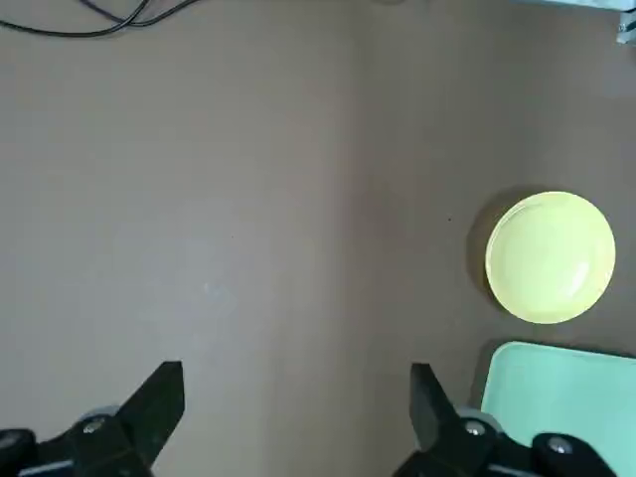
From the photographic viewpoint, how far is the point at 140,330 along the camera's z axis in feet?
1.749

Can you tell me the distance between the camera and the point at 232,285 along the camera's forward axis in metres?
0.532

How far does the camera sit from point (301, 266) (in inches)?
21.01

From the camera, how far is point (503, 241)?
0.538 m

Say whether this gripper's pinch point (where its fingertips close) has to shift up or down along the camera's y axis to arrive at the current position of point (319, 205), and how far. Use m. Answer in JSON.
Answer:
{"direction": "up", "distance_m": 0.104}

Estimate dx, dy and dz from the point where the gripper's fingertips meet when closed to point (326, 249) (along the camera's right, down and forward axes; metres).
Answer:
(0.017, -0.043, 0.377)

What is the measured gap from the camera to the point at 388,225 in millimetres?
533

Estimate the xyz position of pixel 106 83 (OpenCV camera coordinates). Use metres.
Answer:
(-0.278, -0.209, 0.500)

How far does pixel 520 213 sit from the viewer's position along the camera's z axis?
1.752 feet

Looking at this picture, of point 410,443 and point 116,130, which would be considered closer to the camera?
point 116,130

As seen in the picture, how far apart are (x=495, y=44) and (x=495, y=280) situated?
0.322 m

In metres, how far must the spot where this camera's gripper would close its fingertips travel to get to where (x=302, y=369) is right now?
0.413

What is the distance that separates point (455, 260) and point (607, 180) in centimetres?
24.4

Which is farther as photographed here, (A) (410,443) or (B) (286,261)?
(A) (410,443)

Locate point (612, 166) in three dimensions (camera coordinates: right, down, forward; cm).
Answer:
(41.3, -11.0, 53.9)

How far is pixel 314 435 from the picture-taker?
0.559 meters

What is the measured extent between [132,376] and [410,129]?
20.33 inches

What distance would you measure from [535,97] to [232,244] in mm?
462

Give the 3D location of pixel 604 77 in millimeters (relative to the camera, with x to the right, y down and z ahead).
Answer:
(392, -230, 526)

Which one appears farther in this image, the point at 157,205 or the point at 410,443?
the point at 410,443

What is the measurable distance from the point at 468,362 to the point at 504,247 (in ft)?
0.567

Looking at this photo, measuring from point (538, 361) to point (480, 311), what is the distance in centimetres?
11.6

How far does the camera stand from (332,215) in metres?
0.528

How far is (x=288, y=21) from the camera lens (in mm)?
502

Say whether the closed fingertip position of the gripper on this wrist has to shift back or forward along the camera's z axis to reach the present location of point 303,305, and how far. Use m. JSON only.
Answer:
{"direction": "forward", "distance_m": 0.383}
